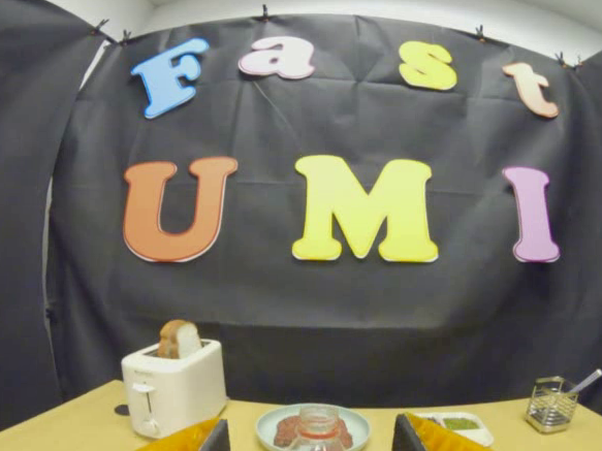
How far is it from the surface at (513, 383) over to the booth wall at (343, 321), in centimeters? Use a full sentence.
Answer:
The distance from the surface at (513, 383) to the booth wall at (343, 321) is 49.4 cm.
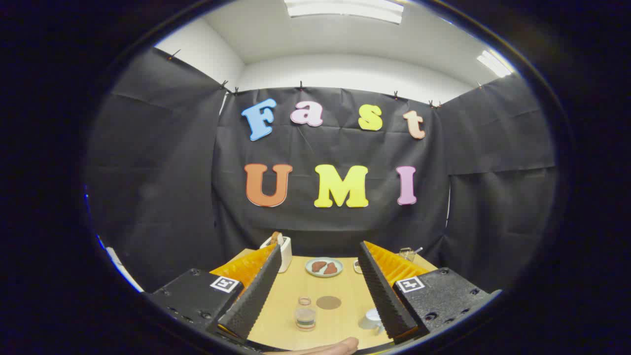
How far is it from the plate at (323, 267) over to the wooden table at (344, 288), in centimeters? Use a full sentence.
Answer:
The distance from the plate at (323, 267) to the wooden table at (344, 288) is 20.4 cm.
